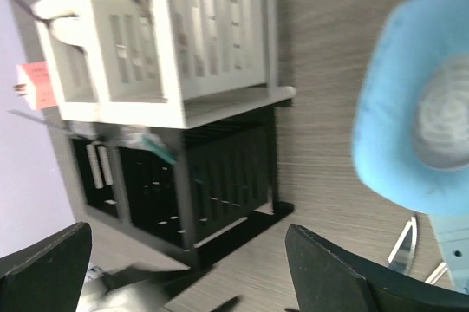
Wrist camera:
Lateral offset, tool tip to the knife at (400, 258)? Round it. 7 in right
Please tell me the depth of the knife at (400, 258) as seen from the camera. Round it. ~11 in
